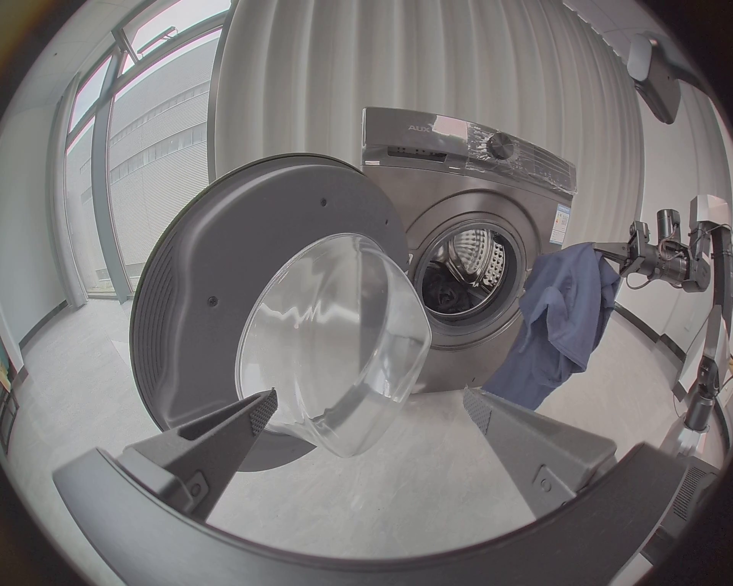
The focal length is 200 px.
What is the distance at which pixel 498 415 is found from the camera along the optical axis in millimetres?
64

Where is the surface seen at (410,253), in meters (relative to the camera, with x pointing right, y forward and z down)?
(0.103, 0.445, -0.090)

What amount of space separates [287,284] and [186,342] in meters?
0.094

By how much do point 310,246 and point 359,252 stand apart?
0.243 ft

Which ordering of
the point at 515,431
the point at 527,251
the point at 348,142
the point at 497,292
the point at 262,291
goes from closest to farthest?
the point at 515,431 < the point at 262,291 < the point at 527,251 < the point at 497,292 < the point at 348,142

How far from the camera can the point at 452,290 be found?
26.17 inches

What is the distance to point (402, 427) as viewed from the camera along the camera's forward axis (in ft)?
1.877

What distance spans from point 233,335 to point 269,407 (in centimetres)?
7.5

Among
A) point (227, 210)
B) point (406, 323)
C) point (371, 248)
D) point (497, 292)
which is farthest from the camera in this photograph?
point (497, 292)

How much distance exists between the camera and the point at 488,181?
0.356 metres

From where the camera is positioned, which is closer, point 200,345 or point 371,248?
point 200,345

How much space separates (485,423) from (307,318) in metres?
0.171

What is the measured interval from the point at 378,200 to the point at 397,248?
105mm

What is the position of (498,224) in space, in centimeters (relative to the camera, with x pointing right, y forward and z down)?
(31.9, 40.7, -16.3)

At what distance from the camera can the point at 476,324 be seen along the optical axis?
0.543 meters

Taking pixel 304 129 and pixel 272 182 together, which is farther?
pixel 304 129

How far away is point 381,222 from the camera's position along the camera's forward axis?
27.1 centimetres

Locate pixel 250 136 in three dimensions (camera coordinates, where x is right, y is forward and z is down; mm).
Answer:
(-519, 662, -701)

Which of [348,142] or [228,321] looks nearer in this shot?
[228,321]

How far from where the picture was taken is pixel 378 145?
32.2 cm

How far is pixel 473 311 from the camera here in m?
0.592

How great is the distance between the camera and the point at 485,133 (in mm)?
309

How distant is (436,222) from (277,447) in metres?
0.500
